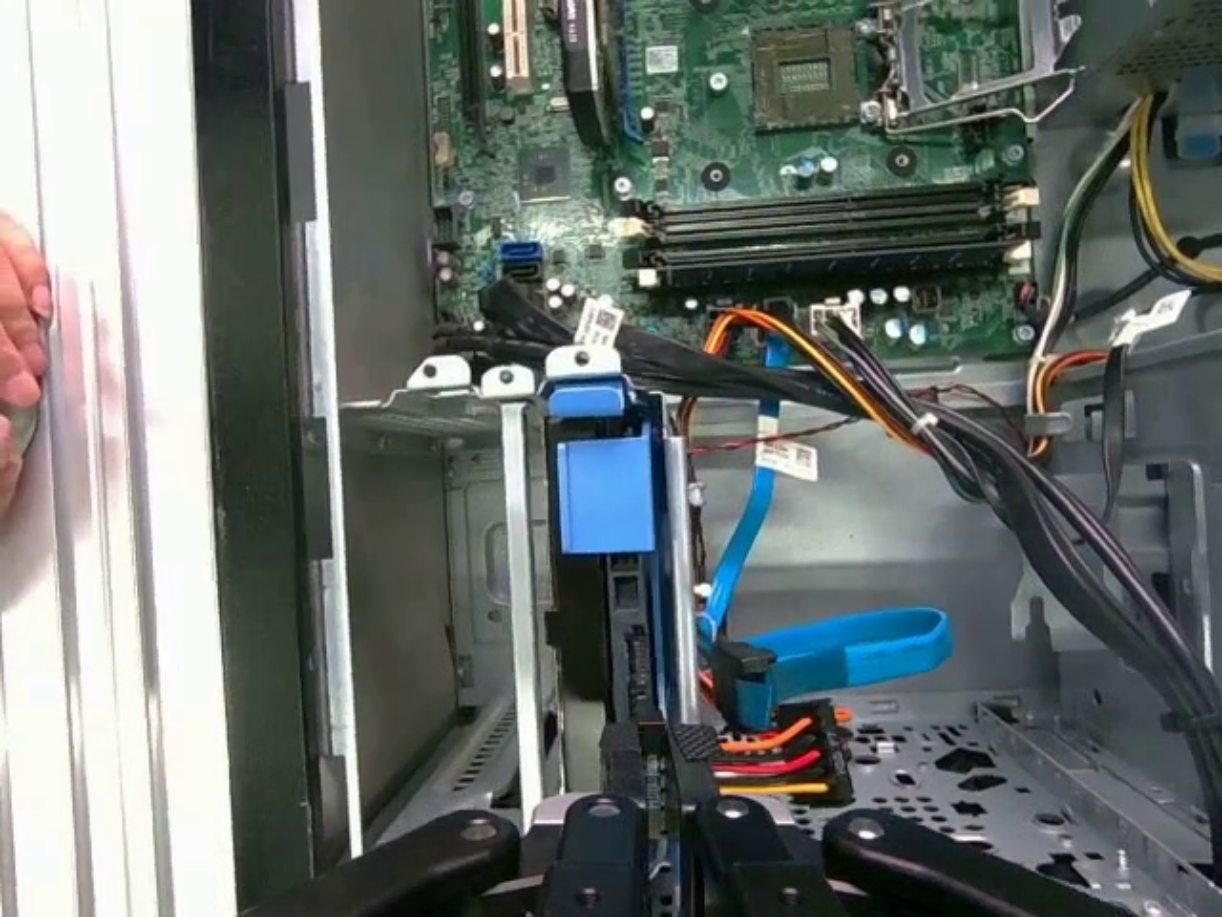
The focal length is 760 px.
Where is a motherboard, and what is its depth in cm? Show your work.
Location: (680, 161)
Endpoints: (434, 179), (1030, 179)
Size in pixels = 1030 - 434 = 596 px
Real size: about 24.5 cm
Depth = focal length * real size / size in pixels = 760 * 24.5 / 596 = 31.2 cm
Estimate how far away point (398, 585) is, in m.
0.265
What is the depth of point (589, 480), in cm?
17.6
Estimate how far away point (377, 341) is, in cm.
24.7
